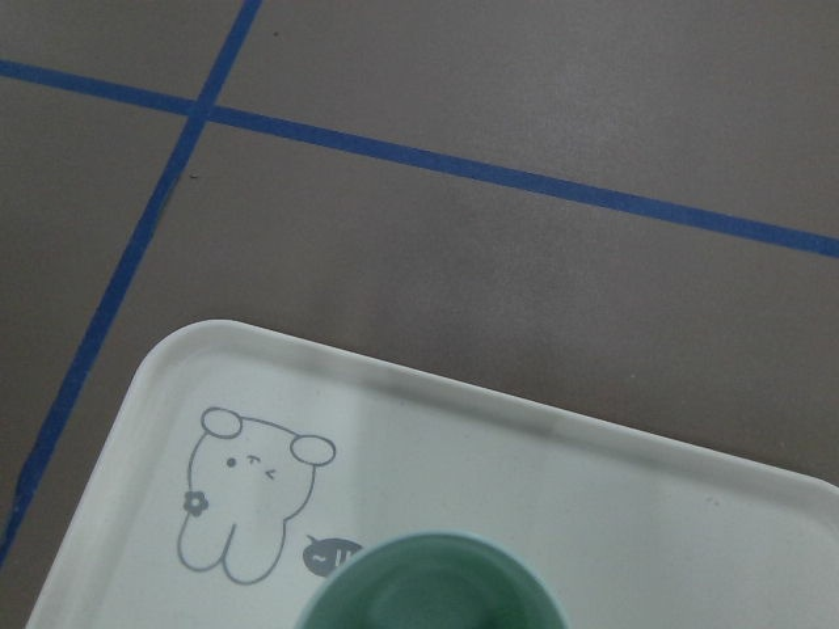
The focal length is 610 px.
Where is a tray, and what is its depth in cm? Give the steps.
Pixel: (266, 455)
Edges: (92, 475), (799, 475)
Span in the image = 799 - 92 = 707 px
Actual span ~ 28.6 cm
Depth = focal length * actual span / span in the image = 610 * 28.6 / 707 = 24.7 cm
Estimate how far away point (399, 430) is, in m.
0.255
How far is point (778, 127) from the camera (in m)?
0.304
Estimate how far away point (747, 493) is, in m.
0.243
